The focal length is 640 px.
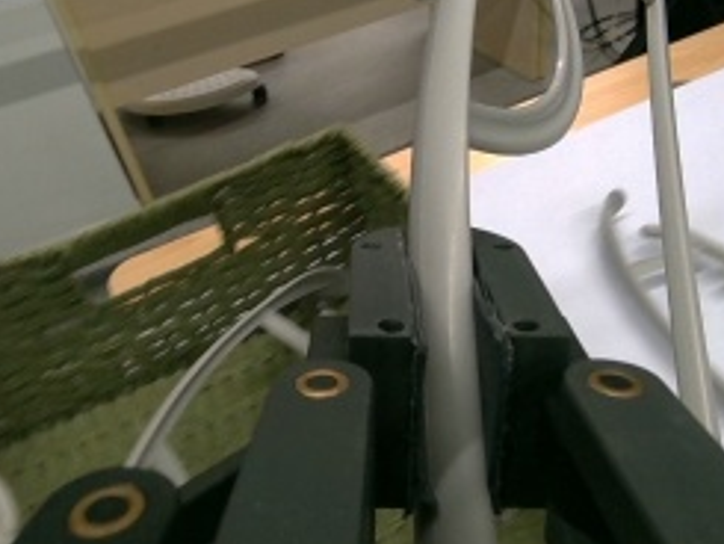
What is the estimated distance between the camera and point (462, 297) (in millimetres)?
93

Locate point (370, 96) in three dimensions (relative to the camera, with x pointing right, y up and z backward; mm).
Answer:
(26, 528, -1903)

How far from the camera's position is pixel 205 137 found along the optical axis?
184.8 centimetres

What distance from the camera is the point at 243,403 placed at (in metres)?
0.369

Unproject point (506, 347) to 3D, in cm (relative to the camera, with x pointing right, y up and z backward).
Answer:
(1.8, -0.9, -7.9)

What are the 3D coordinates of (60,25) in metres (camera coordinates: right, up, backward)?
(-0.582, 0.477, -1.218)

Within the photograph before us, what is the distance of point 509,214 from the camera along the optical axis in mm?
470

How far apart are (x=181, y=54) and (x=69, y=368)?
1.169 metres

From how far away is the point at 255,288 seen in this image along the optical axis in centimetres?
39.5

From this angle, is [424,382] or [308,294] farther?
[308,294]

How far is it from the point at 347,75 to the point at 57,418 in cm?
180.4

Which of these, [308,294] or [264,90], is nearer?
[308,294]

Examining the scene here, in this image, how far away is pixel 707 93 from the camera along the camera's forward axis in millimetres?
559

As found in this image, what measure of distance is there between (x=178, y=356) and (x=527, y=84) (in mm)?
1682

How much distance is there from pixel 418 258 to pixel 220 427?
0.289 m

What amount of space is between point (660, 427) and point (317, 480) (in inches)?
1.37

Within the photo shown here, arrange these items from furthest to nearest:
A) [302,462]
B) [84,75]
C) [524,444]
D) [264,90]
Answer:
[264,90] → [84,75] → [524,444] → [302,462]

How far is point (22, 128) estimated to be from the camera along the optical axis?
4.168 feet

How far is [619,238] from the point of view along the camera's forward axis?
16.52 inches

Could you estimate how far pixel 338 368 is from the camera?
7.6cm

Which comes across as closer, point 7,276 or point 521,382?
point 521,382

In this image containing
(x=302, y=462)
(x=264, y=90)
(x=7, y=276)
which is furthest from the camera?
(x=264, y=90)

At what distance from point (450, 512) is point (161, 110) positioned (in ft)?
6.326
